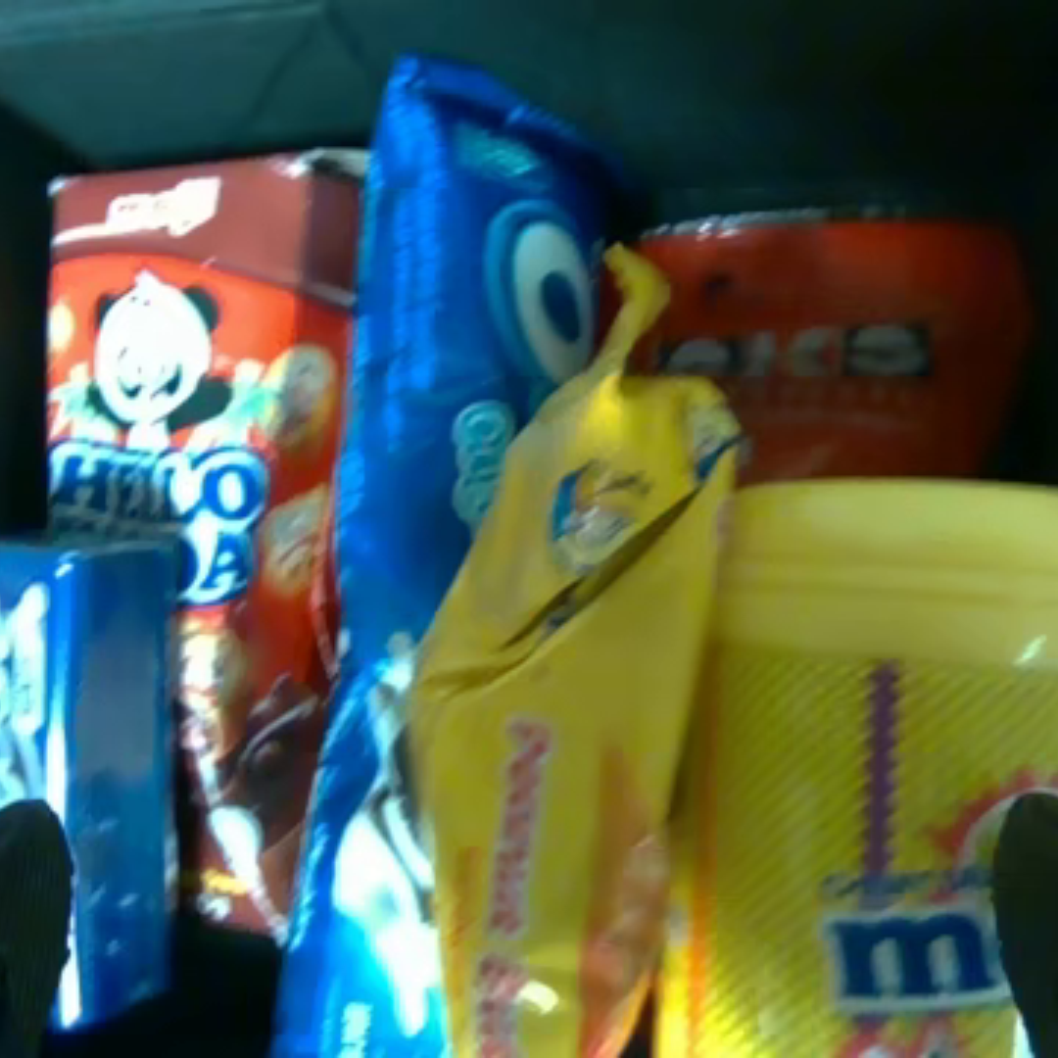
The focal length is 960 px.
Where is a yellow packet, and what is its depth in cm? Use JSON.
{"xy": [559, 659], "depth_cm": 11.2}
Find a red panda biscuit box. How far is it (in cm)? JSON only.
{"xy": [198, 312], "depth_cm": 16.6}
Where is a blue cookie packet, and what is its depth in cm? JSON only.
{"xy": [63, 606], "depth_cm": 14.7}
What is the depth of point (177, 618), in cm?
16.3
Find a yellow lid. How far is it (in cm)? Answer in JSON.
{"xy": [930, 571], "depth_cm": 10.3}
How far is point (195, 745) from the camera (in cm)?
16.4
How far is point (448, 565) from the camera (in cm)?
15.1
